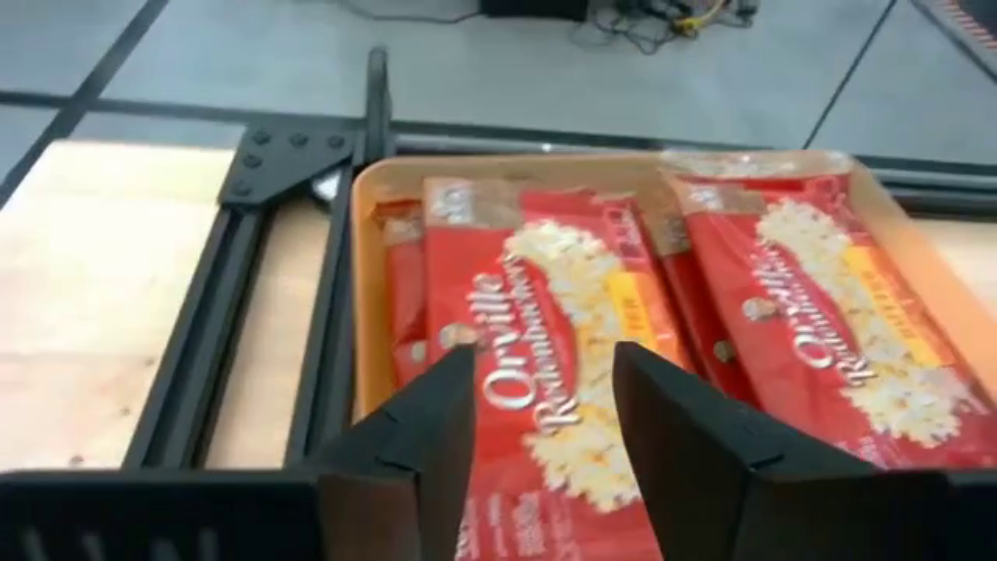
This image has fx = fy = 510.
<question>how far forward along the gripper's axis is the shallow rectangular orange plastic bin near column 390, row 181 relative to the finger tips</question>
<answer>13.5 cm.</answer>
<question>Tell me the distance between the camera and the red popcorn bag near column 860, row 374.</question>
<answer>19.7 cm.</answer>
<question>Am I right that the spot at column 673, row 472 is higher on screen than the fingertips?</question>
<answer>No.</answer>
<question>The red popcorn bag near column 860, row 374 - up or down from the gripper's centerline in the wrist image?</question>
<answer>Down.</answer>
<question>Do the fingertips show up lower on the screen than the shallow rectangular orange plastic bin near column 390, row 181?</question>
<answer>Yes.</answer>
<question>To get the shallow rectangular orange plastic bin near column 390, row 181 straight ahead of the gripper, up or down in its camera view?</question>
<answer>Up.</answer>
